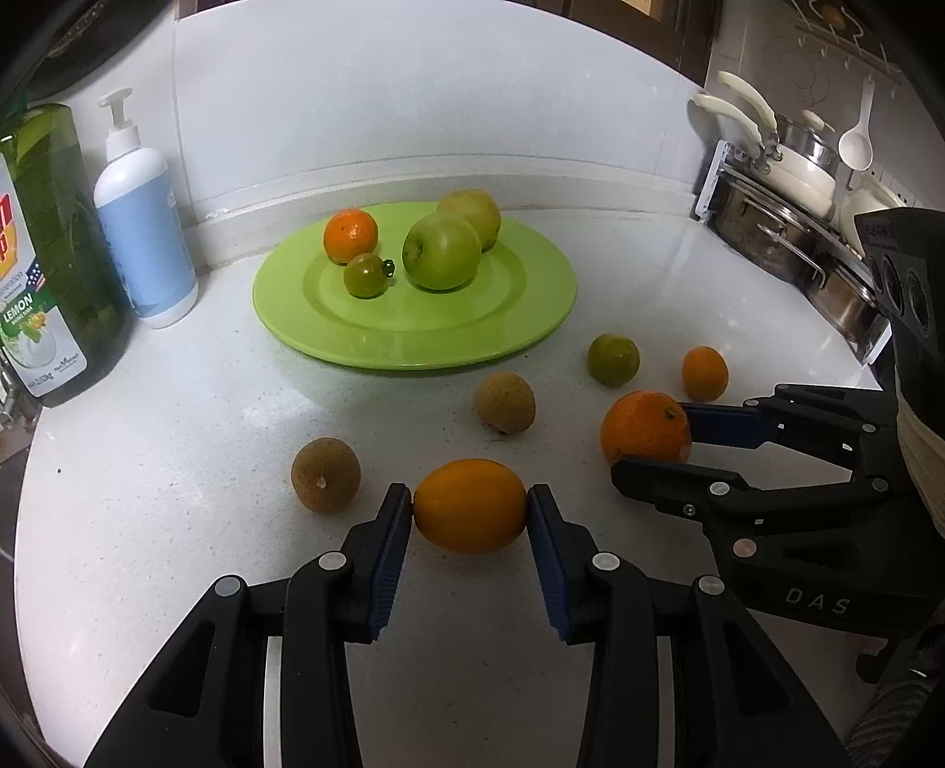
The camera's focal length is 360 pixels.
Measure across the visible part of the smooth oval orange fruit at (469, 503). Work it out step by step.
Physical span ≈ 3.1 cm
Edge pixels: (469, 458), (469, 554)
Span in the image = 554 - 458 = 96 px
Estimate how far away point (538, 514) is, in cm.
10.0
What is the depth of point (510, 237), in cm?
27.4
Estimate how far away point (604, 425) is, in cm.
14.5
